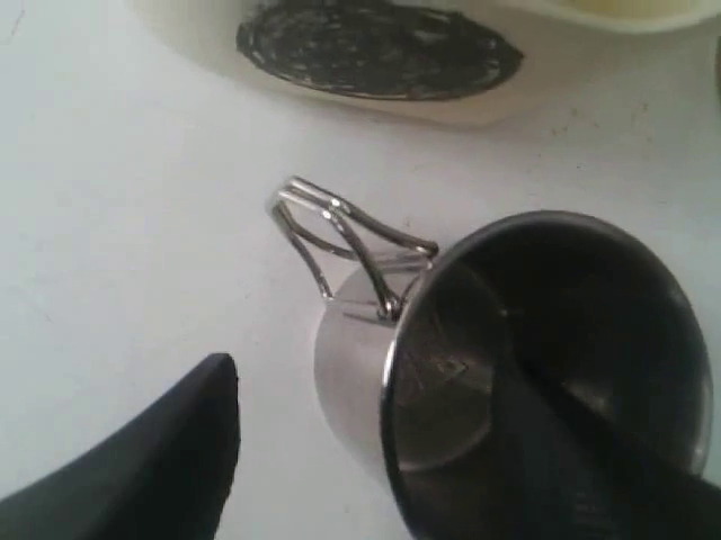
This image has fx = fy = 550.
Of the two, the point at [115, 42] and the point at [626, 458], the one nearest the camera is the point at [626, 458].
From the camera's viewpoint, the farther of the point at [329, 306] and the point at [683, 56] is the point at [683, 56].
From where the picture was taken, the point at [62, 294] is about 6.3 inches away.
The estimated distance from the point at [683, 56] to the point at [329, 306] is 7.9 inches.
The range from the camera to the point at [133, 276] is 6.6 inches.
The range from the camera to the point at [552, 191] is 8.8 inches.
